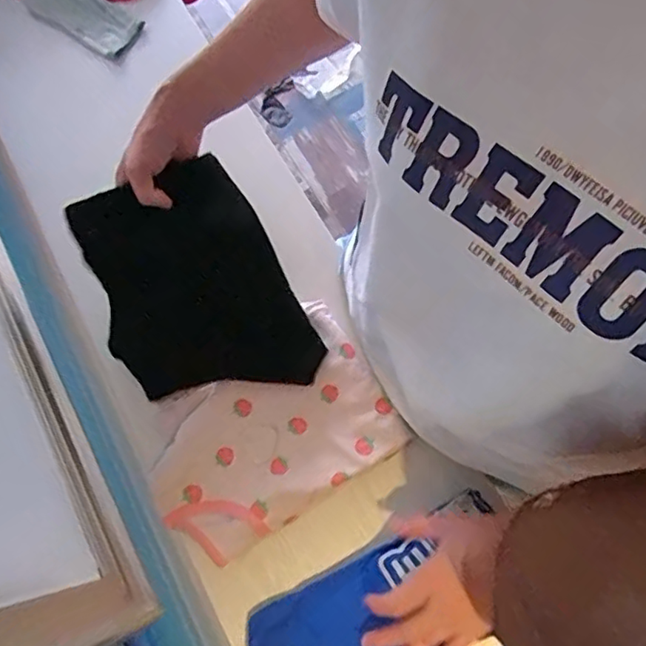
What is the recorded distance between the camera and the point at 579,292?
0.714 feet

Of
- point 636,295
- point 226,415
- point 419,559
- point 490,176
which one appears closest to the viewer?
point 636,295

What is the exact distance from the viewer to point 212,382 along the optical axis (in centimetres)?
66.1

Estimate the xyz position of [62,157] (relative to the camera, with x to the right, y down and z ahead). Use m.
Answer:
(-0.479, -0.305, 1.066)

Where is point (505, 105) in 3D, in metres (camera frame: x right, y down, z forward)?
(0.069, -0.082, 0.216)

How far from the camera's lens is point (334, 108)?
1.912m

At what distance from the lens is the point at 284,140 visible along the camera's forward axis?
6.220 feet

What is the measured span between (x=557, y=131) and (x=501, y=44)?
0.124 ft

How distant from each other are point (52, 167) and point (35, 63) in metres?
0.183

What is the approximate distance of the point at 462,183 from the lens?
9.28 inches

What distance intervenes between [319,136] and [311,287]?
96.6 cm

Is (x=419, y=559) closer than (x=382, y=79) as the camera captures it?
No

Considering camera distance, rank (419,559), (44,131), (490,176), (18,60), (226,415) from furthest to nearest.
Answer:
(44,131) > (18,60) > (226,415) > (419,559) > (490,176)

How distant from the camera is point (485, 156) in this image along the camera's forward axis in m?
0.227

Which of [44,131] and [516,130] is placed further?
[44,131]

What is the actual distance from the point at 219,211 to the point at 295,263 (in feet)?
1.430

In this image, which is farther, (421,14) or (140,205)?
(140,205)

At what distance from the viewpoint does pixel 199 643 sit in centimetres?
66.2

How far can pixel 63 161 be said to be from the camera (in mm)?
1070

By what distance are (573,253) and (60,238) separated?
41.70 inches

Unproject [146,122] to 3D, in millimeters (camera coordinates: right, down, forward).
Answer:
(-172, -196, 565)

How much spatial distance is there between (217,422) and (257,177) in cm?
49.7

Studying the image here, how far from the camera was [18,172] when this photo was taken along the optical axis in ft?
3.350
